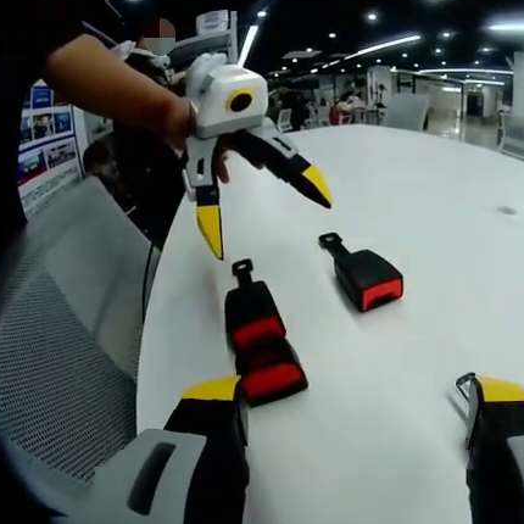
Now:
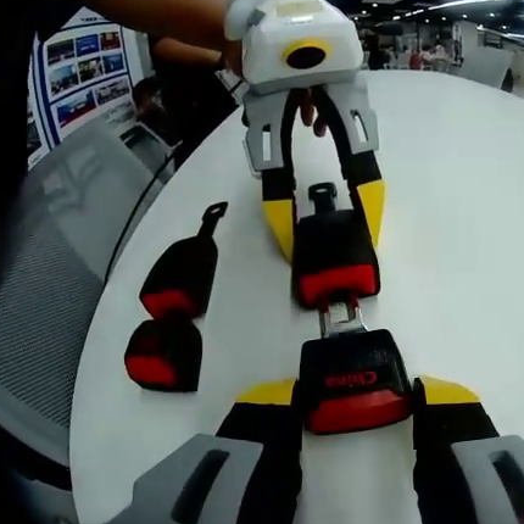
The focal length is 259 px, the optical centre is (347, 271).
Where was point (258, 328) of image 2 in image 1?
[331, 332]
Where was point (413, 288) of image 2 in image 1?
[416, 288]
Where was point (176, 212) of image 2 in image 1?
[194, 271]
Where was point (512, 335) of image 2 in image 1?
[481, 299]
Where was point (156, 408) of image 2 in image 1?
[267, 414]
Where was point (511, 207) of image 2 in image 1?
[456, 231]
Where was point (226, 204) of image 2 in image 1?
[248, 260]
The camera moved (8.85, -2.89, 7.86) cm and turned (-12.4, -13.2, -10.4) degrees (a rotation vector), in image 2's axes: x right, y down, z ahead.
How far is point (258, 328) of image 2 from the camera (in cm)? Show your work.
Same point in image 1: (331, 332)
Lens distortion: small
Corrected for the turn = (331, 332) rotated by (12.4, 13.2, 10.4) degrees = (385, 277)
Disparity in x = 385 - 258 = 127 px
Pixels from centre = 385 - 347 = 38 px
Depth = (focal length * move right - pixels from centre * move ahead) / disparity = (259 * 8.85 - 38 * 7.86) / 127 = (2292.15 - 298.68) / 127 = 1993.47 / 127 = 15.7 cm
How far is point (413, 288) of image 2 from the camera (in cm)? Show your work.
Same point in image 1: (416, 288)
Lens distortion: small
Corrected for the turn = (416, 288) rotated by (12.4, 13.2, 10.4) degrees = (486, 250)
Disparity in x = 486 - 413 = 73 px
Pixels from centre = 486 - 347 = 139 px
Depth = (focal length * move right - pixels from centre * move ahead) / disparity = (259 * 8.85 - 139 * 7.86) / 73 = (2292.15 - 1092.54) / 73 = 1199.61 / 73 = 16.4 cm
